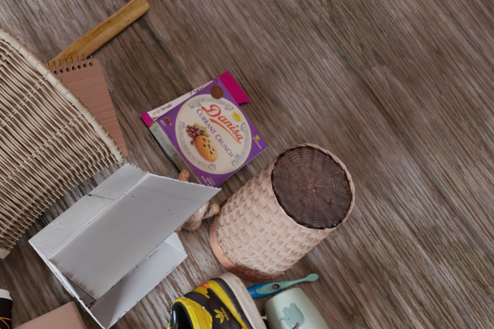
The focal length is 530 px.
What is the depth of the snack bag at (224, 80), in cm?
90.7
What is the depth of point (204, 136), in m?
0.847
